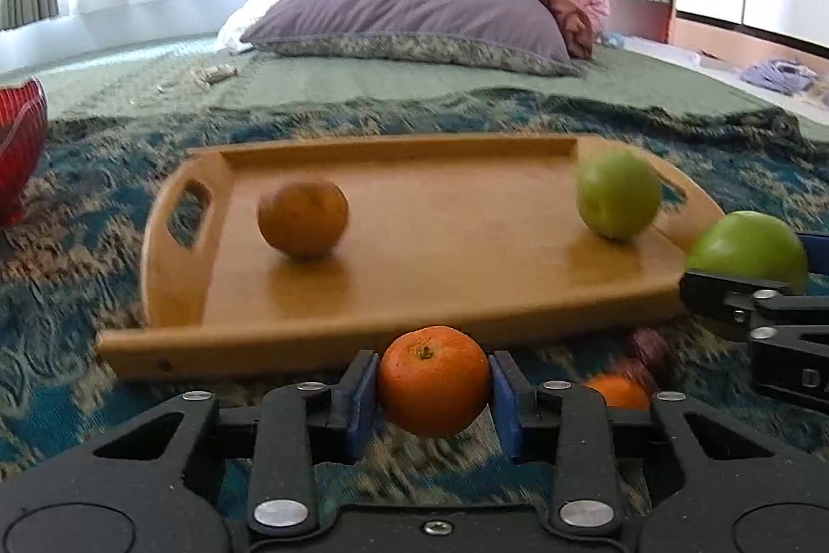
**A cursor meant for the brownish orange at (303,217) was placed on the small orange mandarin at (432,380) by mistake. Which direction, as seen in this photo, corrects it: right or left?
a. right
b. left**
b

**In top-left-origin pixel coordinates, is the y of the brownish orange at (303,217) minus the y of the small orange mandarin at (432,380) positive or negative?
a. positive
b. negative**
b

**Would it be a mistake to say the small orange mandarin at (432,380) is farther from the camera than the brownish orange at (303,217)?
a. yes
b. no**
a

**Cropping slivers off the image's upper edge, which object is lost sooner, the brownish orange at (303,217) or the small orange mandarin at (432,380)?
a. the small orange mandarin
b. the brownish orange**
b

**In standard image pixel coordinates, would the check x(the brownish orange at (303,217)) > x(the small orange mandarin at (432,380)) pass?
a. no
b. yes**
a

